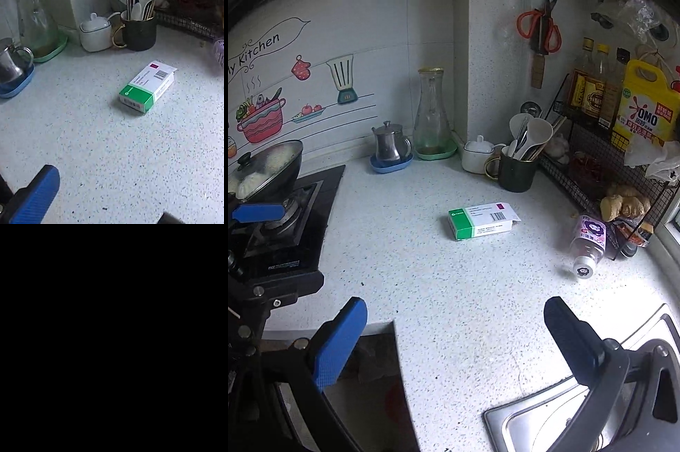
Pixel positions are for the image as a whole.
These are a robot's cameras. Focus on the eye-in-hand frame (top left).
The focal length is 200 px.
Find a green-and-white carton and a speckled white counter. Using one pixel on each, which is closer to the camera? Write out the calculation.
Green-and-white carton: pixel (147, 87), depth: about 36.4 cm
Speckled white counter: pixel (106, 149), depth: about 31.5 cm
Compare the depths: 31.5 < 36.4
Closer to the camera: speckled white counter
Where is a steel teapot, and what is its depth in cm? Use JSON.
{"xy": [6, 65], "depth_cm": 37.2}
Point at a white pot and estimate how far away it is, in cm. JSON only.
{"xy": [95, 35], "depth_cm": 44.7}
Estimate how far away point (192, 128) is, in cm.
33.3
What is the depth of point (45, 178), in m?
0.090
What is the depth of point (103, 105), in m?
0.376
